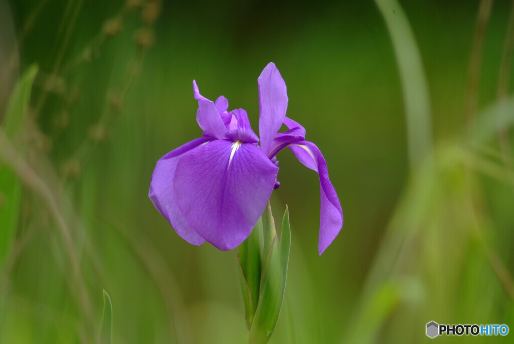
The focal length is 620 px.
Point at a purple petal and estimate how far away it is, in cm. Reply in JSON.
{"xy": [327, 193], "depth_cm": 30.2}
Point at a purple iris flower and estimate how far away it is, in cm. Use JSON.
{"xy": [236, 170], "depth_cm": 27.6}
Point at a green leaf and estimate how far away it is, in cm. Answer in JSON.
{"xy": [273, 289], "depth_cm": 28.6}
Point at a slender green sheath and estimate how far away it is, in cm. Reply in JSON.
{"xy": [251, 270], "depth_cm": 29.3}
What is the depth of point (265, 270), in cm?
28.9
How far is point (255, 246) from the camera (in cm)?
29.3
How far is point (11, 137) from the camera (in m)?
0.352
